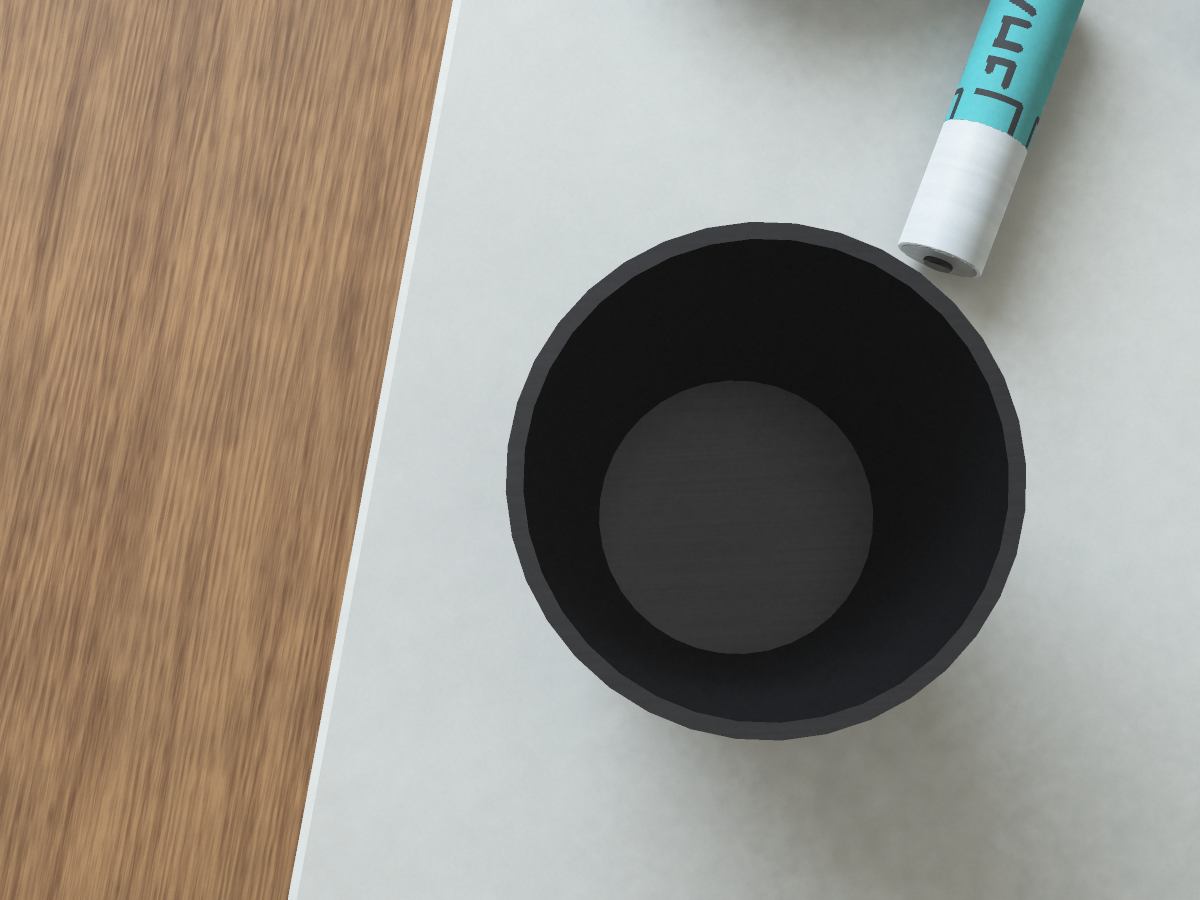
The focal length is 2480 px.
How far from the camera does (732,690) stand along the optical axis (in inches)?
18.00

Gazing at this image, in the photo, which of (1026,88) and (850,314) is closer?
(850,314)

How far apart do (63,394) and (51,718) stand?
0.184 m

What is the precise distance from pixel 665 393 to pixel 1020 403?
75 millimetres

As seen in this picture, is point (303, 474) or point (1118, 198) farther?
point (303, 474)

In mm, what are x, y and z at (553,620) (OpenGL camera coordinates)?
(-8, -29, -423)

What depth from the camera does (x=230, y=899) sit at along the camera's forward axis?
1.392 metres

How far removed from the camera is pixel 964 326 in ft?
1.406

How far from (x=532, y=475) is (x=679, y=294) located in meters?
0.045

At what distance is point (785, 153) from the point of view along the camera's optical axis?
0.524 metres

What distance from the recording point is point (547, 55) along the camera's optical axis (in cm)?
52.6

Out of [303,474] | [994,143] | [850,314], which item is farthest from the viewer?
[303,474]

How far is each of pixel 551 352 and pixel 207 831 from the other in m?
1.018

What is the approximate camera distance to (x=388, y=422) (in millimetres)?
518

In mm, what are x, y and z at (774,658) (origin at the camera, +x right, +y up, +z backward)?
(35, -42, -497)

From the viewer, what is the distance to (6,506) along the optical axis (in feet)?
4.640

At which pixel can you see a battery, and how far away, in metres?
(987, 134), 0.506 metres

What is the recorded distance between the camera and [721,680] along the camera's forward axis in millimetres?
468
